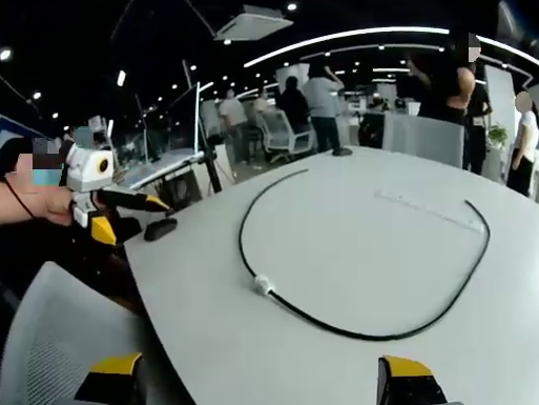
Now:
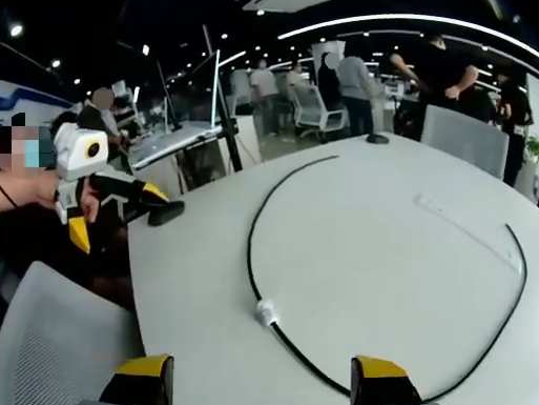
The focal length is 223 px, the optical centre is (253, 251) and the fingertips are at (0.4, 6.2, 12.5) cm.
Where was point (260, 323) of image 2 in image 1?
[259, 294]
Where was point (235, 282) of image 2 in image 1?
[232, 269]
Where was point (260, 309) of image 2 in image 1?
[257, 282]
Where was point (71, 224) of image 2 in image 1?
[95, 222]
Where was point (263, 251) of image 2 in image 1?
[253, 246]
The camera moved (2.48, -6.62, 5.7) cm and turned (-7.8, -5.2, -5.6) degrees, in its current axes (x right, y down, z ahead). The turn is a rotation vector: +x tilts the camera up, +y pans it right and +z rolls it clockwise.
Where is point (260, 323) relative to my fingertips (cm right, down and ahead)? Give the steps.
Same point in image 1: (259, 294)
Lens distortion: small
Without the rotation = (259, 294) rotated by (7.8, 5.2, 5.6) degrees = (276, 265)
Parallax in y = 265 - 323 = -58 px
Pixels from centre = 265 - 251 = 14 px
Depth = (focal length * move down - pixels from centre * move ahead) / parallax = (223 * (-6.62) - 14 * 5.7) / (-58) = (-1476.26 - 79.8) / (-58) = -1556.06 / (-58) = 26.8 cm
Right of the camera: about 0.9 cm
Down from the camera: about 8.9 cm
Offset = (right, down, depth) - fingertips = (0.9, 8.9, 26.8) - (0.4, 6.2, 12.5) = (0.5, 2.7, 14.3) cm
Between the fingers? no
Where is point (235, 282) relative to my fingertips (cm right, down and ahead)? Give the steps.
Same point in image 1: (232, 269)
Lens distortion: small
Without the rotation = (232, 269) rotated by (7.8, 5.2, 5.6) degrees = (252, 237)
Parallax in y = 237 - 282 = -45 px
Pixels from centre = 237 - 251 = -14 px
Depth = (focal length * move down - pixels from centre * move ahead) / parallax = (223 * (-6.62) - (-14) * 5.7) / (-45) = (-1476.26 - (-79.8)) / (-45) = -1396.46 / (-45) = 31.0 cm
Right of the camera = (x - centre x) * depth / focal length = (235 - 253) * 31.0 / 223 = -2.5 cm
Down from the camera = (y - centre y) * depth / focal length = (282 - 251) * 31.0 / 223 = 4.3 cm
Offset = (right, down, depth) - fingertips = (-2.5, 4.3, 31.0) - (0.4, 6.2, 12.5) = (-2.9, -1.9, 18.5) cm
Between the fingers? no
